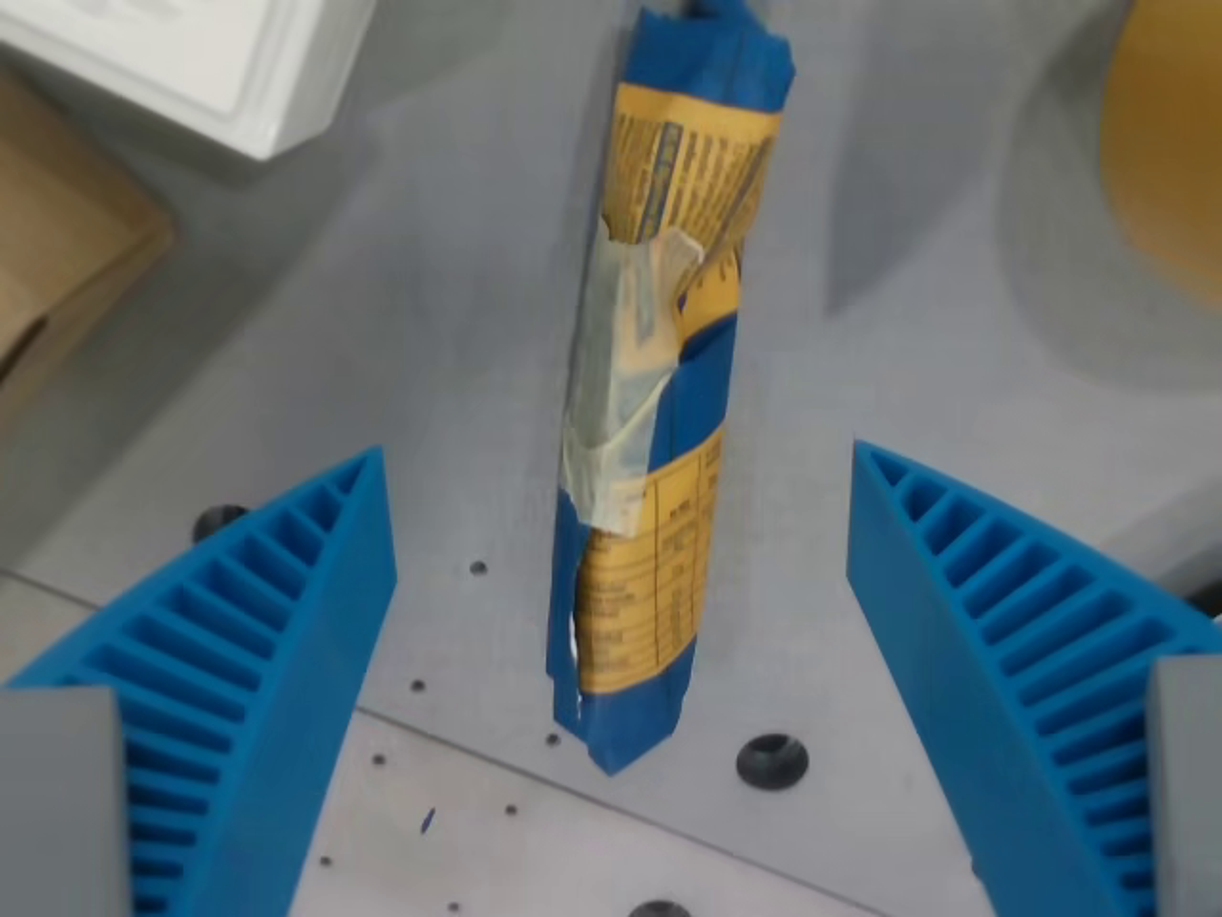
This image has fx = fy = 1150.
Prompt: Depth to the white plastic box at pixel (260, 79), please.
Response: 6.9in

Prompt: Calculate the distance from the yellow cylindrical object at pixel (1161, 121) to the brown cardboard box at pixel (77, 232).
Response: 7.2in

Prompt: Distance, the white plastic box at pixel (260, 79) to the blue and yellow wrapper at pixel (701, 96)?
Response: 2.7in

